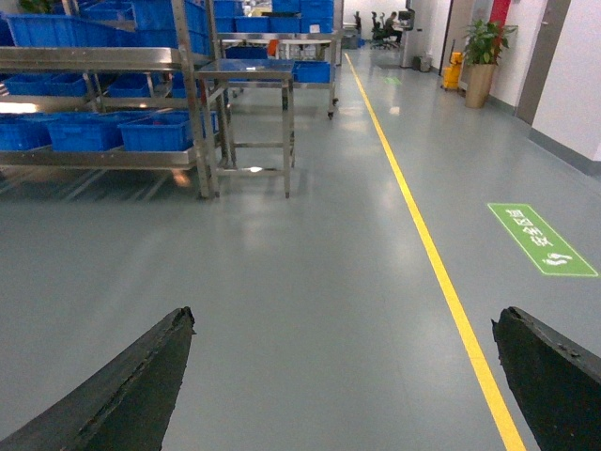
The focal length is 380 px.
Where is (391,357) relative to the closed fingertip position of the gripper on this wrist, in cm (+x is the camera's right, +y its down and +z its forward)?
(29.6, 42.6, 126.7)

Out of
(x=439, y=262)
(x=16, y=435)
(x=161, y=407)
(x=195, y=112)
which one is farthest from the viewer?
(x=195, y=112)

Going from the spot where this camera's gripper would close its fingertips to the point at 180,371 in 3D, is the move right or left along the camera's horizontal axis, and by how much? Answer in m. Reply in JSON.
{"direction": "left", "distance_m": 0.040}

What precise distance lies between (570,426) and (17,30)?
105.49 inches

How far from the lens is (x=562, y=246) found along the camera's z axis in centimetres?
202.3

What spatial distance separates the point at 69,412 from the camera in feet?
0.212

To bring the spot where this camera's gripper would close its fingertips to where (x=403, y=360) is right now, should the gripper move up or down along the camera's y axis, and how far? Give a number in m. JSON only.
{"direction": "down", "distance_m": 0.432}

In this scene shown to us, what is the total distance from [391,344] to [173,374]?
1.431 meters

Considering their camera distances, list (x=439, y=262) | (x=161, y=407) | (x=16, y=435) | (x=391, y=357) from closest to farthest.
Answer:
1. (x=16, y=435)
2. (x=161, y=407)
3. (x=391, y=357)
4. (x=439, y=262)

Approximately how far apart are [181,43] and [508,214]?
7.024ft

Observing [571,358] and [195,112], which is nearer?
[571,358]

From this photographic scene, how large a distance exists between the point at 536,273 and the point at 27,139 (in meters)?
2.892

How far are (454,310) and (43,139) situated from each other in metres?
2.547

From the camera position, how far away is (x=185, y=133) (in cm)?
226.8

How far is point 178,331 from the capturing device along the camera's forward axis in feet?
0.298

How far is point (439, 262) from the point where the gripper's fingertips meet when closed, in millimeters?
1897

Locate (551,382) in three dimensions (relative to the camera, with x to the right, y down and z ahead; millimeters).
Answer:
(52, 32, 81)

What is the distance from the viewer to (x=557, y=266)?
1866 mm

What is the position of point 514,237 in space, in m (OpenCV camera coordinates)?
(1.158, 0.018, 2.105)

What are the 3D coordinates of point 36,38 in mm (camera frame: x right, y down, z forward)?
(-1417, -1028, 1973)

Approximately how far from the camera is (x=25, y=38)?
197.5 cm

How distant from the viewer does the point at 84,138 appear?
7.331 feet

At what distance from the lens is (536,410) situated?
0.085m

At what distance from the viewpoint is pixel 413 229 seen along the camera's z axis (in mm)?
2155

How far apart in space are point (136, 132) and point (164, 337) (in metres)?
2.388

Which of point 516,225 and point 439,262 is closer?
point 439,262
